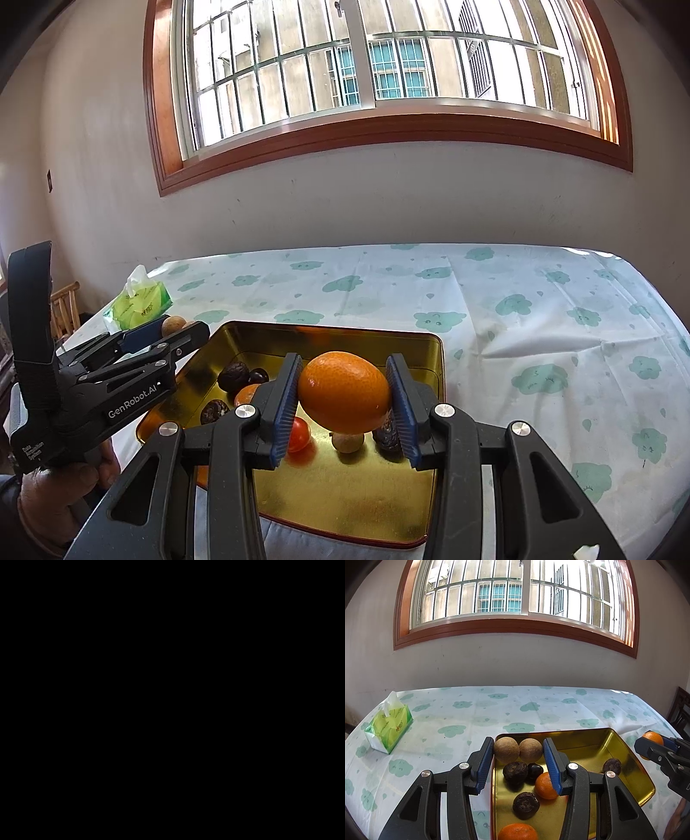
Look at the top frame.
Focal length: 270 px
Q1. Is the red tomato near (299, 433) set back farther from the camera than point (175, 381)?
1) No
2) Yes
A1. 2)

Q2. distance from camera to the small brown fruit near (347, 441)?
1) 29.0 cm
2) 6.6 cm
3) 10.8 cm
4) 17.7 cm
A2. 4)

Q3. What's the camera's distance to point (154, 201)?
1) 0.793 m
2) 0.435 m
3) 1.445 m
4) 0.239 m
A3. 1)

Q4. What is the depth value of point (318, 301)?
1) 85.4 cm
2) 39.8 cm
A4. 2)

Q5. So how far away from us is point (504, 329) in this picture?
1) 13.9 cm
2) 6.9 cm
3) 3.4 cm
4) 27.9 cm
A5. 4)

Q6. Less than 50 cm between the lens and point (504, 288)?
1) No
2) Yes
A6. 2)

